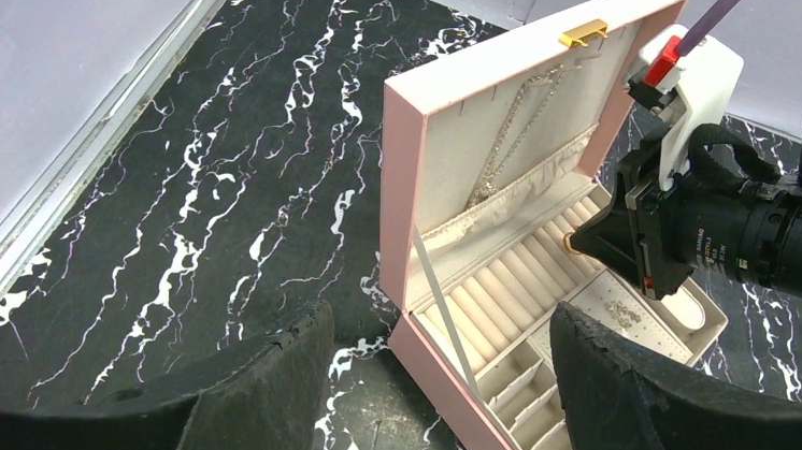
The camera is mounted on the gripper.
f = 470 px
[request] Would a move to the left bring the gripper in line with the box lid at (504, 116)? Return a boolean.
[reply] false
[request] How far ahead along the tool axis is the box lid at (504, 116) from the TCP?
[reply] 16.0 cm
